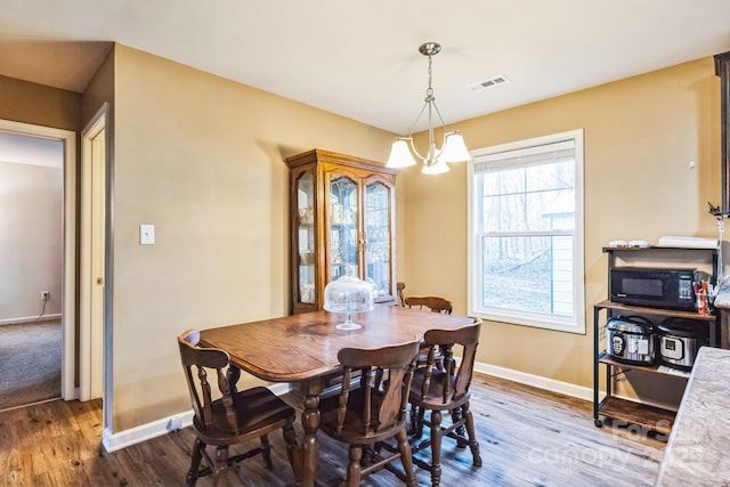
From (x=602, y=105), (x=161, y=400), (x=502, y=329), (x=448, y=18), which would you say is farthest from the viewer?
(x=502, y=329)

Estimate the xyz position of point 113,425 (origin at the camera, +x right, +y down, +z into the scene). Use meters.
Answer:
(-1.53, 1.11, 2.34)

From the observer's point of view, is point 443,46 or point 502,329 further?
point 502,329

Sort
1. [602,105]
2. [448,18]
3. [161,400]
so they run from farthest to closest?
[602,105], [161,400], [448,18]

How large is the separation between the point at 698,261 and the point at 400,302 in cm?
241

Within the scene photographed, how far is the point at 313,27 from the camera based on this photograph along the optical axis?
2.25 metres

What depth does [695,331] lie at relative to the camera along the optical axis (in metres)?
2.42

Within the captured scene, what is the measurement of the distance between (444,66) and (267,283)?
212 centimetres

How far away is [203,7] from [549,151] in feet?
9.17

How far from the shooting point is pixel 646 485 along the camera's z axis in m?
1.95

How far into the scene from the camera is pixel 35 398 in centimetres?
307

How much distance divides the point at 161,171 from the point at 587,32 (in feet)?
9.22

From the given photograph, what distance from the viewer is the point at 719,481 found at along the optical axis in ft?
1.85

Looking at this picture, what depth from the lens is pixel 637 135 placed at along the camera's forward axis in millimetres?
2834

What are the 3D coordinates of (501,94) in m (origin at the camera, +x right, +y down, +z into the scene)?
(1.14, -1.25, 3.20)

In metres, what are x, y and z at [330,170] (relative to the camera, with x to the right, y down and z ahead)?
(-0.28, -0.60, 3.14)

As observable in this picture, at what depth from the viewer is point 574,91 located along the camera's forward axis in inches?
123

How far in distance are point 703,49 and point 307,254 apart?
10.1 feet

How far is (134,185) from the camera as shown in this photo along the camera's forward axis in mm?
2443

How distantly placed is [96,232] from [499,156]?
11.6 feet

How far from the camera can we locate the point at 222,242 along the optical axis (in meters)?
2.86

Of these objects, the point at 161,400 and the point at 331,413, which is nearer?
the point at 331,413

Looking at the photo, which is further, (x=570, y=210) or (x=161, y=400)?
(x=570, y=210)
